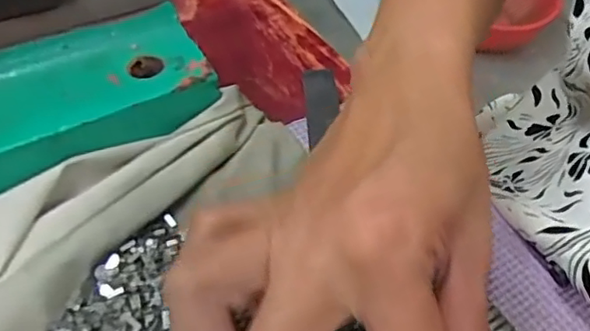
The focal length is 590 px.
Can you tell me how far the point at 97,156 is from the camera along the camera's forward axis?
0.875 feet

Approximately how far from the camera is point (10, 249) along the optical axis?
0.831 ft

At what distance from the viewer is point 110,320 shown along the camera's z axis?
23.9 centimetres

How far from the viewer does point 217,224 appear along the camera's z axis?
19.7 centimetres

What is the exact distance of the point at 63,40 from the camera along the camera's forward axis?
10.87 inches

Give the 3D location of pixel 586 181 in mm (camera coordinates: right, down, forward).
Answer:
(138, 9, 262)

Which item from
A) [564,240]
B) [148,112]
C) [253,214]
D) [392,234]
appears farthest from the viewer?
[148,112]

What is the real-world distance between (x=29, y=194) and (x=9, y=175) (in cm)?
1.1

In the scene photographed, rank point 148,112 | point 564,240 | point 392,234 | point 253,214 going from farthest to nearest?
point 148,112, point 564,240, point 253,214, point 392,234

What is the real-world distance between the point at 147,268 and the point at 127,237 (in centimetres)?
1.7

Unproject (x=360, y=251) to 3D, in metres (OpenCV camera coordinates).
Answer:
(0.019, 0.023, 0.166)

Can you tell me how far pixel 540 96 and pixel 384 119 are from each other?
0.750 feet

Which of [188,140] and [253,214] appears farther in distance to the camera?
[188,140]

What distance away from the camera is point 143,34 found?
0.929 ft

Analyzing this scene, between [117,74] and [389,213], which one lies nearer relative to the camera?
[389,213]

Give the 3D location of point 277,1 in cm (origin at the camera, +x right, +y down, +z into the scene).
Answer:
(-1.1, -11.0, 39.8)

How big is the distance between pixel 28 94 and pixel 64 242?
0.063 meters

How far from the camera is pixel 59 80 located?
0.270 meters

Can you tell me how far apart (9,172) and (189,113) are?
7.1cm

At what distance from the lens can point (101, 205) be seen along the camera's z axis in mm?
264

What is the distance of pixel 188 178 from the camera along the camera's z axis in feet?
0.904
